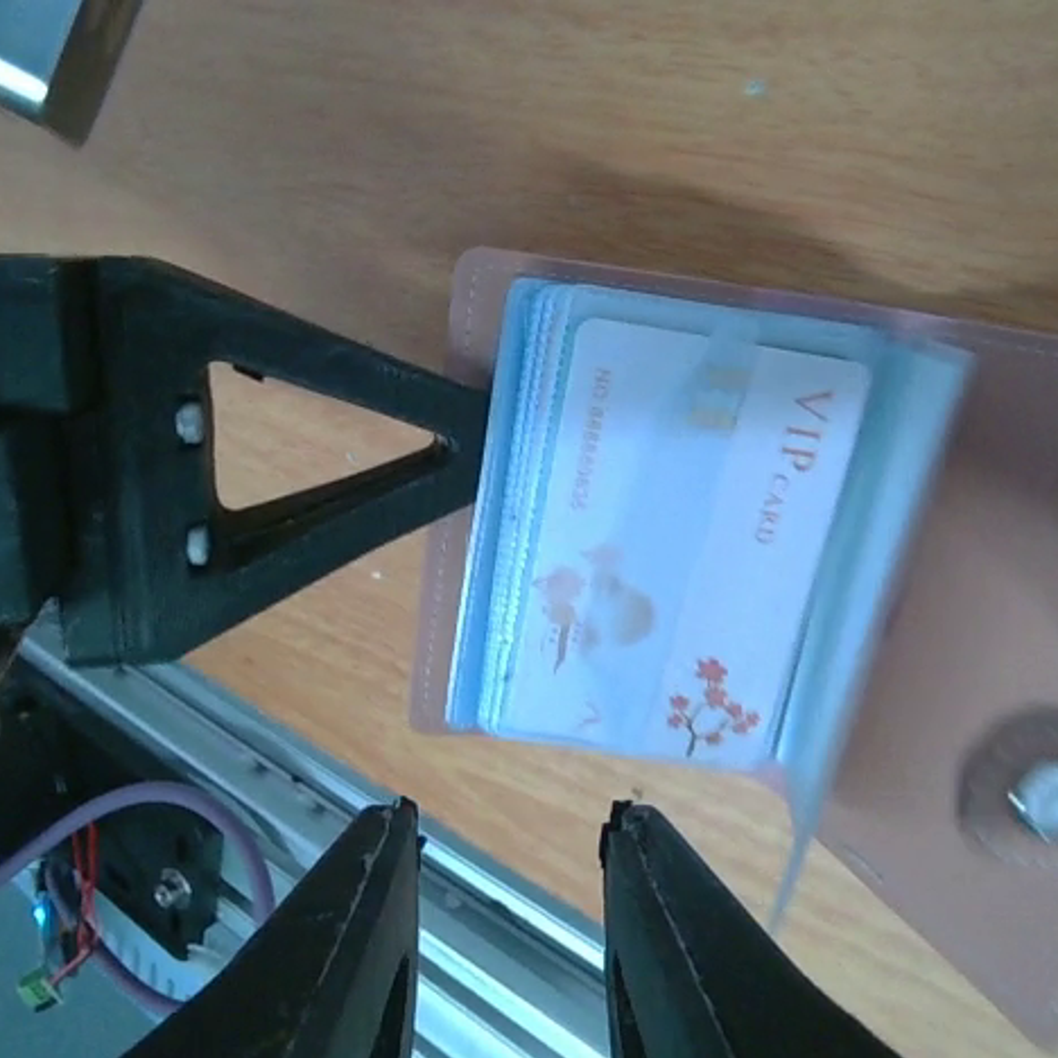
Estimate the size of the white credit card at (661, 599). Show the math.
Real size ≈ 8.8 cm
Edge pixels: (626, 751), (723, 337)
Size in pixels = √((723 - 626)² + (751 - 337)²) = 425 px
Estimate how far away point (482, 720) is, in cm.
19.0
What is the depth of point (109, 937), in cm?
35.2
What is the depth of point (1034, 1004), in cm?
17.7
